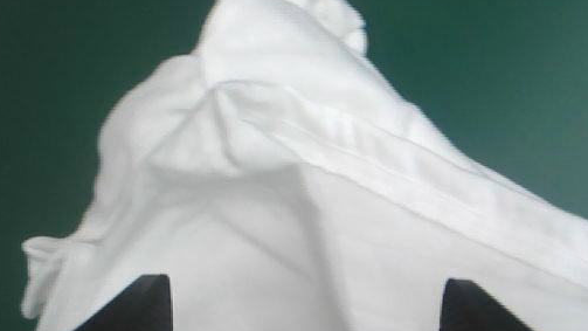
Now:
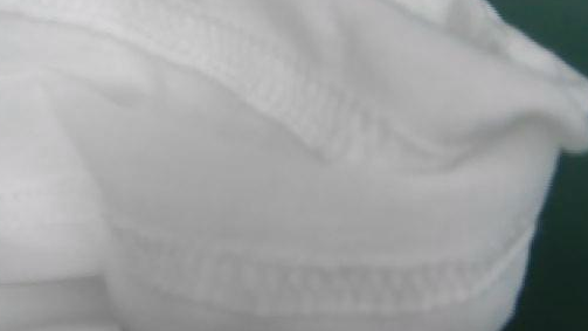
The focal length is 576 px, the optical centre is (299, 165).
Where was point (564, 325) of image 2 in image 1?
out of view
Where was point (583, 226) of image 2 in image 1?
out of view
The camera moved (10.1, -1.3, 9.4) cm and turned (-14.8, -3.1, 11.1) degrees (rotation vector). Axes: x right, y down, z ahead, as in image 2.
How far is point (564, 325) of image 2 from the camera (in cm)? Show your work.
Same point in image 1: out of view, so can't triangulate
Depth ≈ 11.1 cm
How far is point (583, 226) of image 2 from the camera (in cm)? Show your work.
Same point in image 1: out of view, so can't triangulate
Depth ≈ 10.7 cm
